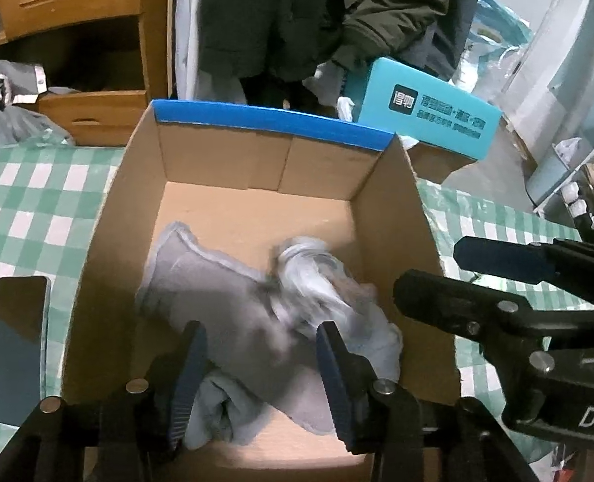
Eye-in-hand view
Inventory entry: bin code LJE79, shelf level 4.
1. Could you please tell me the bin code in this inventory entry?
The bin code is LJE79.
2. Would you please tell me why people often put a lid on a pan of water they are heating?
A lid keeps the heat in, so the water boils sooner.
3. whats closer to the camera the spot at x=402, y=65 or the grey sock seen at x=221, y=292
Going with the grey sock seen at x=221, y=292.
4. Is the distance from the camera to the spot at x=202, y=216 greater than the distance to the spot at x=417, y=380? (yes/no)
yes
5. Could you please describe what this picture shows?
Black gripper jaws reach towards an open cardboard box holding crumpled grey fabric items, with clothes, wooden furniture and a turquoise box in the background.
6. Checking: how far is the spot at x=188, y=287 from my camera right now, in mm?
200 millimeters, roughly.
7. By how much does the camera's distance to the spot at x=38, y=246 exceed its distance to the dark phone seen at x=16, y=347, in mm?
Just about 58 millimeters.
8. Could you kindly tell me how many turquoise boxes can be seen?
There is one turquoise box.
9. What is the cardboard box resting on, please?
A green and white checked cloth
